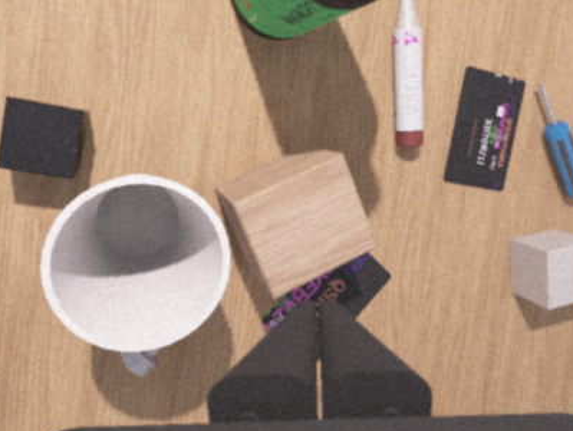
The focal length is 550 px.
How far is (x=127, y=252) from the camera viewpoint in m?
0.344

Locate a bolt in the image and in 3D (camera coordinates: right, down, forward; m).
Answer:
(140,361), at (-0.087, 0.087, 0.339)

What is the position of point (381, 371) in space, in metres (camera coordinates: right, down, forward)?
(0.023, 0.037, 0.134)

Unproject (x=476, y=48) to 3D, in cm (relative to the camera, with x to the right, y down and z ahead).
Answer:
(13.8, -12.2, 38.5)

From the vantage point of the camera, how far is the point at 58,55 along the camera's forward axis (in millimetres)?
317

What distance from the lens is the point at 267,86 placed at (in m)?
0.351

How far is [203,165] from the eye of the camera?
350mm

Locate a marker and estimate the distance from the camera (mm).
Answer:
(408, 73), 356 mm

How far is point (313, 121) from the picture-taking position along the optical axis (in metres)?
0.364

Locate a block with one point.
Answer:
(297, 217)

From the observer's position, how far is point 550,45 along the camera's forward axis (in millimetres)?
401

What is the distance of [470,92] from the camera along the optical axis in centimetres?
39.0

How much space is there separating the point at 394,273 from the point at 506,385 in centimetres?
14.7

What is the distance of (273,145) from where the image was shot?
0.360 m

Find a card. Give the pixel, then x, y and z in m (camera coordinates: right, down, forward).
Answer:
[338,286], at (0.037, 0.050, 0.390)

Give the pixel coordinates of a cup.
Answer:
(135, 263)
